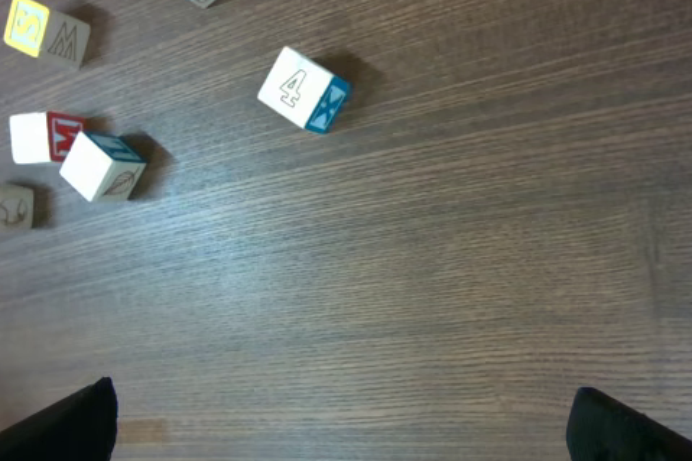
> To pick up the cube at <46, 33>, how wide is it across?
2.8 cm
